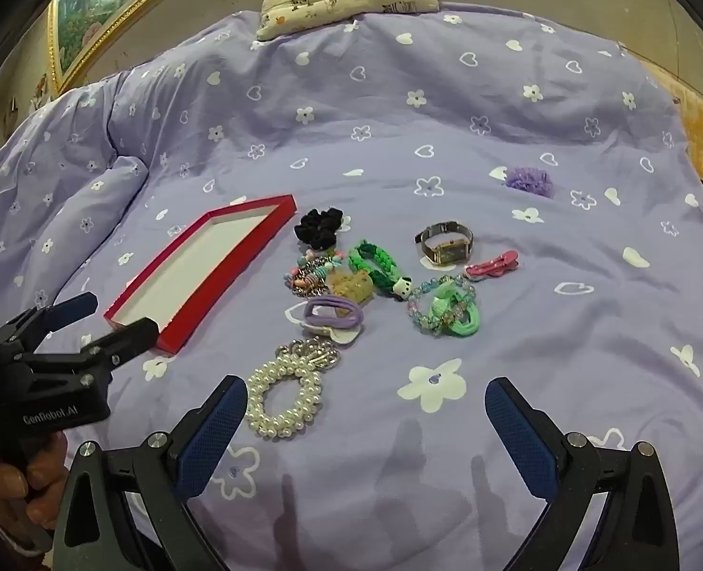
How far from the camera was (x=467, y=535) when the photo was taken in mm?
98

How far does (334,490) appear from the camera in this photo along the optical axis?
132 mm

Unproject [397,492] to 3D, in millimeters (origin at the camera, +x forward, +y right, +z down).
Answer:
(125, 23, 111)

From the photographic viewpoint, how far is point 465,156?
0.451m

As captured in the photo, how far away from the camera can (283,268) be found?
32.6cm

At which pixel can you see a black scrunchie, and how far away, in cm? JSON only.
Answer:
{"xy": [319, 228], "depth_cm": 34.8}

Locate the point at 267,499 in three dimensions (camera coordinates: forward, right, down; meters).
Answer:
(0.132, -0.051, 0.125)

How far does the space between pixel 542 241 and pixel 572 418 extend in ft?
0.648

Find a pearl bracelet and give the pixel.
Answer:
(284, 396)

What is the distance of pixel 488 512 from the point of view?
104 millimetres

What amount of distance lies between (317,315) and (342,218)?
18.1 cm

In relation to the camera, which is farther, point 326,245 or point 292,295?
point 326,245

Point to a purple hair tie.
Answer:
(332, 312)

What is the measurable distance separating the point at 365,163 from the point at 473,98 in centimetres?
26.3

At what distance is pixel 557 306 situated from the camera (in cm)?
18.8

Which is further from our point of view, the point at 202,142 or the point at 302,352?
the point at 202,142

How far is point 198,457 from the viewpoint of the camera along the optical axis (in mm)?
67

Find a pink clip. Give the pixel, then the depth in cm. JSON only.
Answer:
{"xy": [492, 264], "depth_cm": 25.1}

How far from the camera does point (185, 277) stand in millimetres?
377

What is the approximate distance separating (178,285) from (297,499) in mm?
342

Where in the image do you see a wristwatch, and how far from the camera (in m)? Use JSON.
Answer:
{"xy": [446, 247], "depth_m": 0.270}

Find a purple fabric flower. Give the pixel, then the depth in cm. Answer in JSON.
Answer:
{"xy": [530, 181], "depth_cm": 32.5}

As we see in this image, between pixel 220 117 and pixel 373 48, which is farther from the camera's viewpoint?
pixel 220 117
